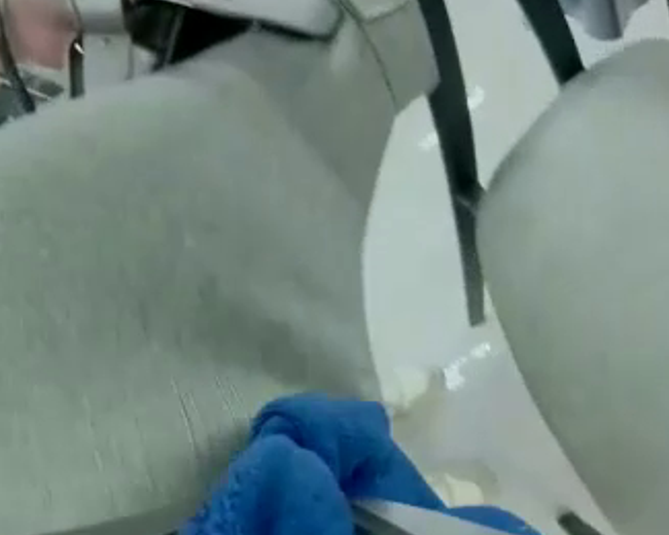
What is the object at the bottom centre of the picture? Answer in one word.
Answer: Cloth
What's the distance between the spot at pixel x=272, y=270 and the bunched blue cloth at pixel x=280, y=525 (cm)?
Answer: 10.5 cm
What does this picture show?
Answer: A close-up of a bunched blue cloth next to large, smooth grey-green curved shapes, with a shiny white surface and dark strips behind them.
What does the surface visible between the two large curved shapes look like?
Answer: Shiny and white
